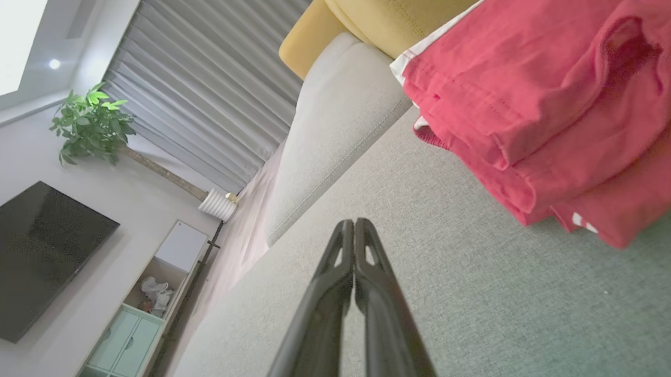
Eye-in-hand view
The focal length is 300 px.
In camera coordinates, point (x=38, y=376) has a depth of 5.8 feet.
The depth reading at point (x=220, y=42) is 11.6 feet.
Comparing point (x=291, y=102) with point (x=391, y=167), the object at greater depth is point (x=291, y=102).
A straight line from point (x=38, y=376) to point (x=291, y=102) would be 11.0 feet long.
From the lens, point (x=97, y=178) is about 10.1 feet away.
